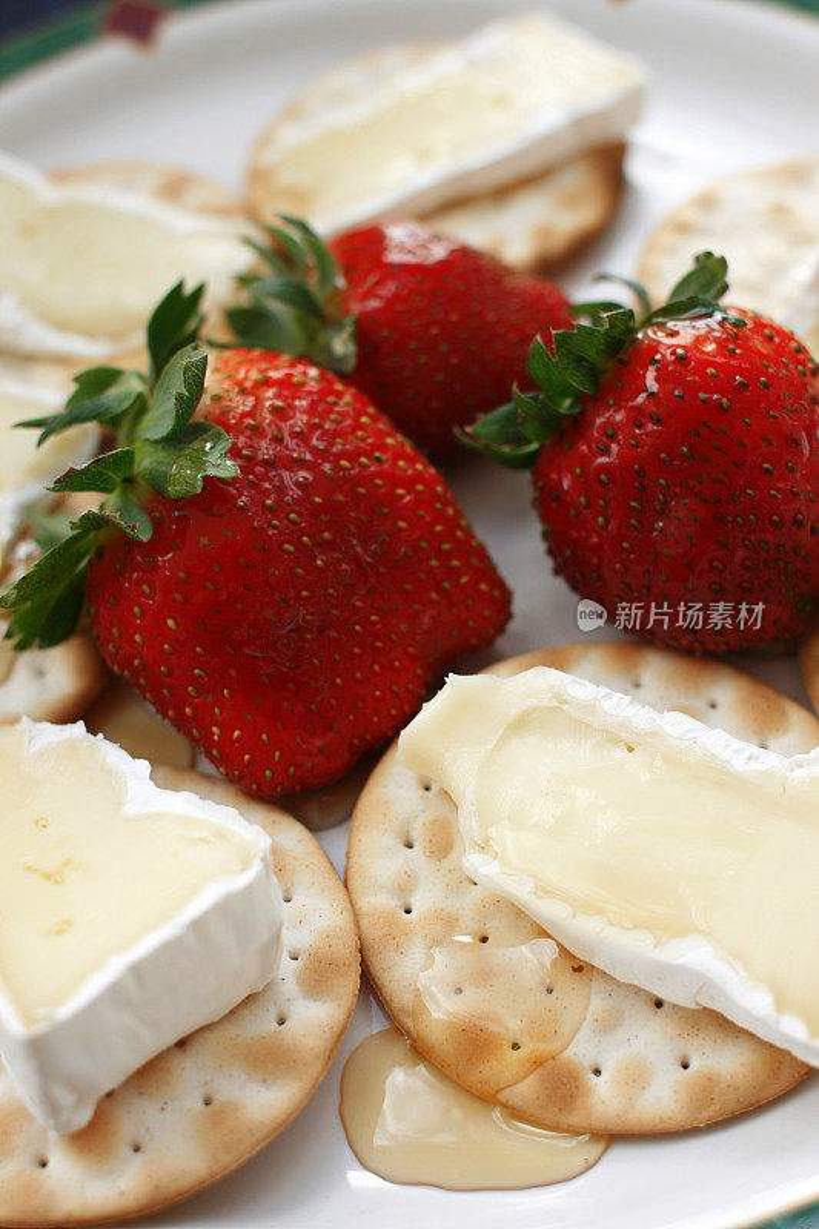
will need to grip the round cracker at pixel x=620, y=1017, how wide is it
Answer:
59 mm.
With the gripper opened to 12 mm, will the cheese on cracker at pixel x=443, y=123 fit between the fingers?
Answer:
No.
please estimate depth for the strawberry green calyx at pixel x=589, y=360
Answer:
228 mm.
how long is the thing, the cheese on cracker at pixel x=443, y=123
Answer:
67 mm.
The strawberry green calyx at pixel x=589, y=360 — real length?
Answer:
38 mm.
